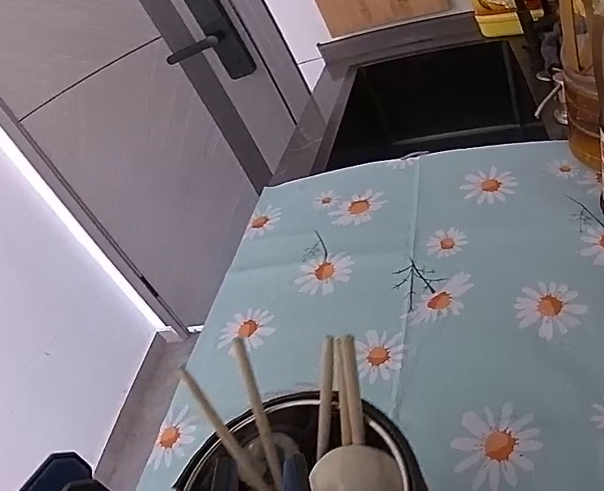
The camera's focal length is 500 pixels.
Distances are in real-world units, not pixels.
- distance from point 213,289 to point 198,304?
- That's roughly 125mm.
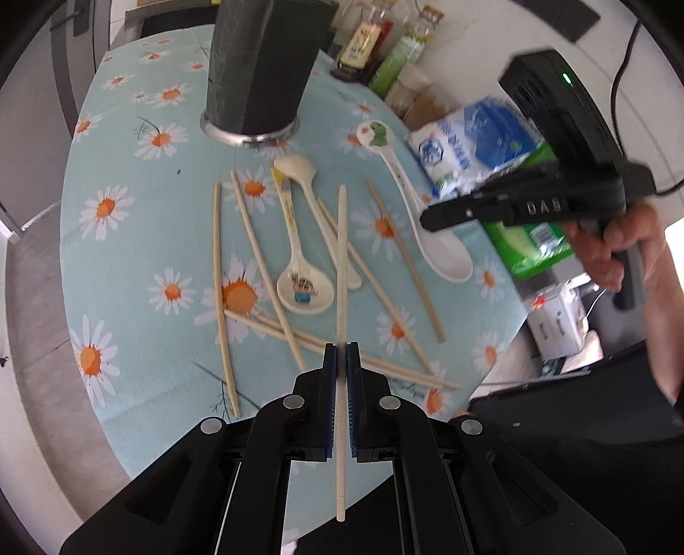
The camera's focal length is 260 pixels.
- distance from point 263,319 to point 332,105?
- That's roughly 315mm.
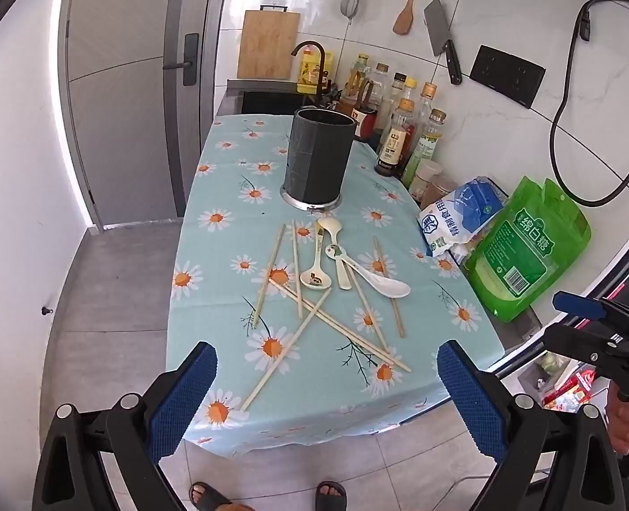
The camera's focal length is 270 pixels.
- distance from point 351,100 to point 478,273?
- That's roughly 675mm.
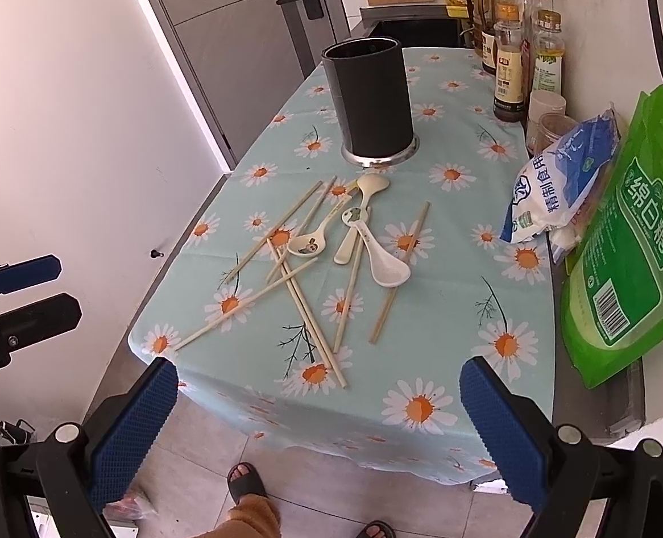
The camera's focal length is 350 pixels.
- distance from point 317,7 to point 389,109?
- That's roughly 1131mm.
